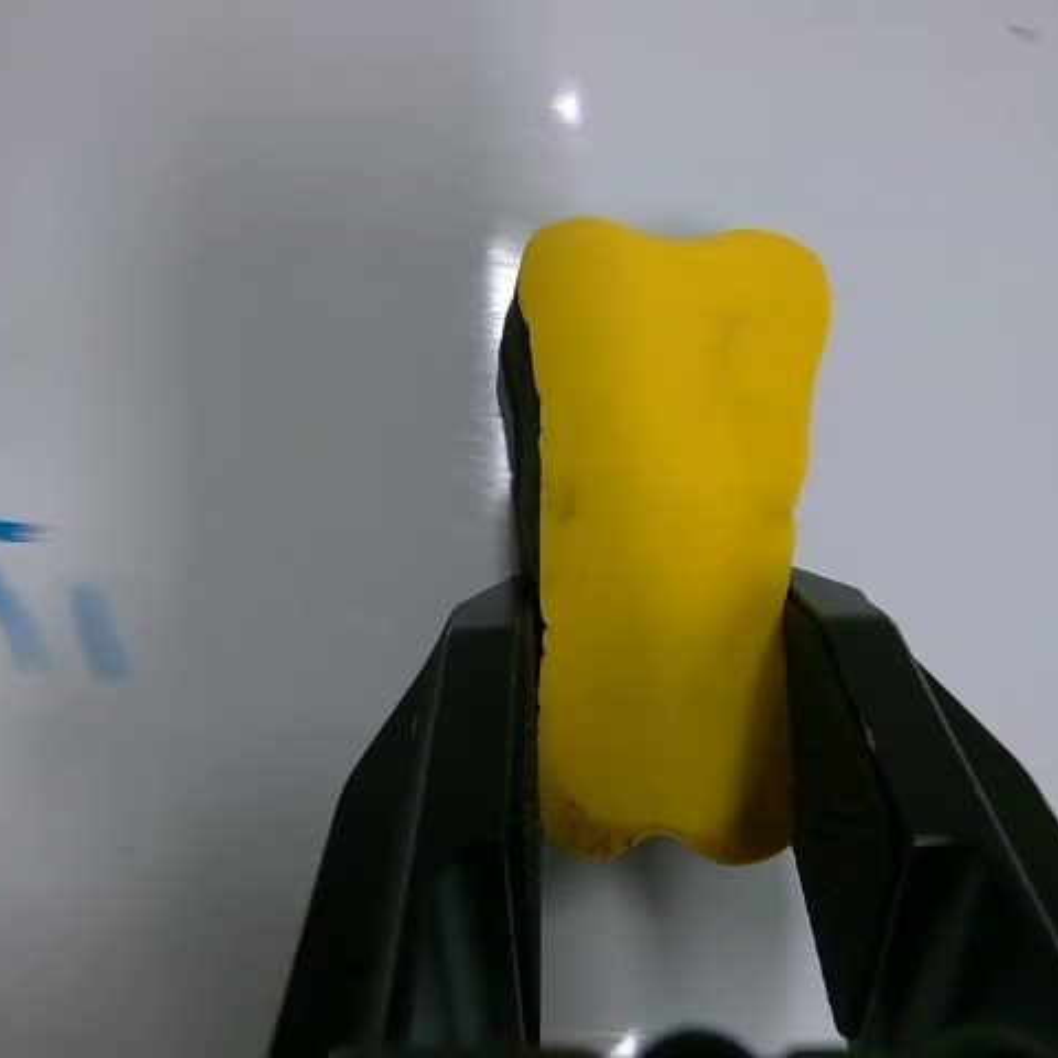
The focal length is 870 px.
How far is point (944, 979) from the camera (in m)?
0.065
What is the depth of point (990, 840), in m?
0.063
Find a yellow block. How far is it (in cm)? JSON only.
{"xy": [675, 347], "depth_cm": 9.1}
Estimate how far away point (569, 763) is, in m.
0.083
